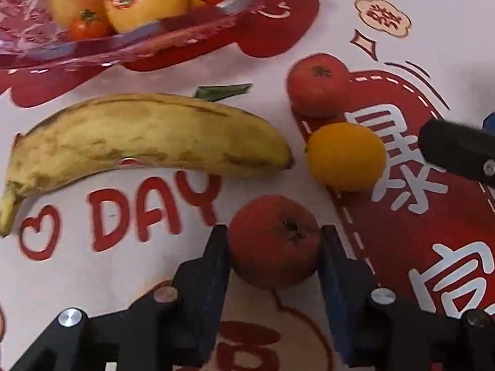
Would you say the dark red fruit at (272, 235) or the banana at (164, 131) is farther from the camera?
Depth comparison of the dark red fruit at (272, 235) and the banana at (164, 131): the farther is the banana.

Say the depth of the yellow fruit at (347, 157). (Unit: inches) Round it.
The distance between the lens and the yellow fruit at (347, 157) is 5 inches.

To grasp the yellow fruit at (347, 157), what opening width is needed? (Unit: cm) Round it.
The real width of the yellow fruit at (347, 157) is roughly 4 centimeters.

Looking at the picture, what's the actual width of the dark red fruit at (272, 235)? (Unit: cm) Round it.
The span of the dark red fruit at (272, 235) from edge to edge is 3 centimeters.

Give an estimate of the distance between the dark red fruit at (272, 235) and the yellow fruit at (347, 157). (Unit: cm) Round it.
From the dark red fruit at (272, 235) to the yellow fruit at (347, 157) it is 5 centimeters.

